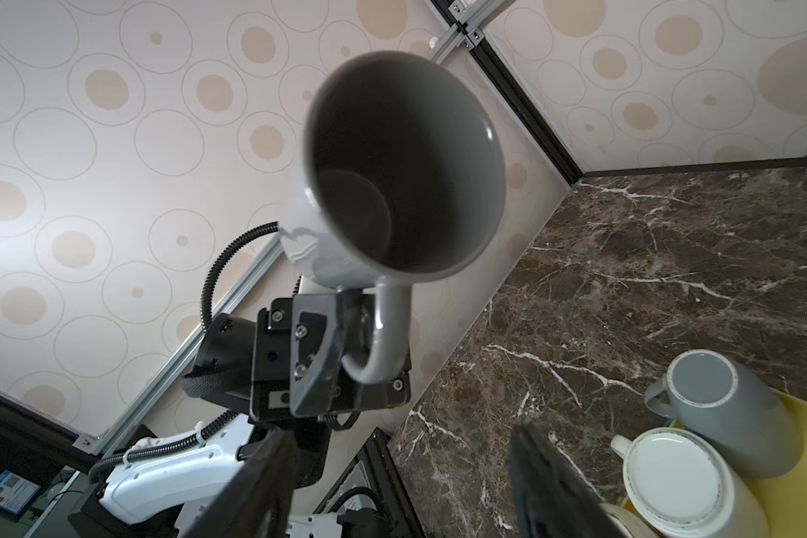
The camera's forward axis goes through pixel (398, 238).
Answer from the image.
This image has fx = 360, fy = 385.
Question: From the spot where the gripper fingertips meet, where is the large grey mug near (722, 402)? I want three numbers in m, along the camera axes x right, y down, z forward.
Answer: 0.268, 0.076, 0.202

